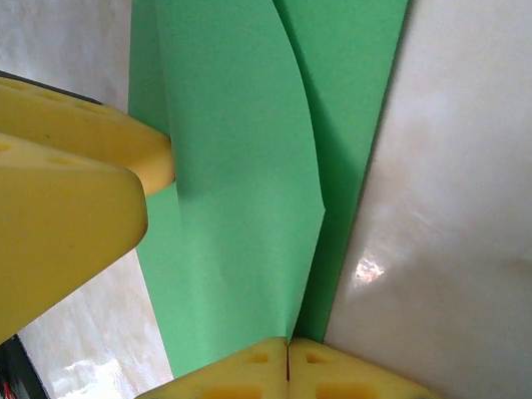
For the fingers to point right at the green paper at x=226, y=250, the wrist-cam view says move up.
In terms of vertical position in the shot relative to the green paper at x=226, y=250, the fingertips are further down.
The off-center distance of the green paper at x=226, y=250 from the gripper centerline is 15 millimetres left.
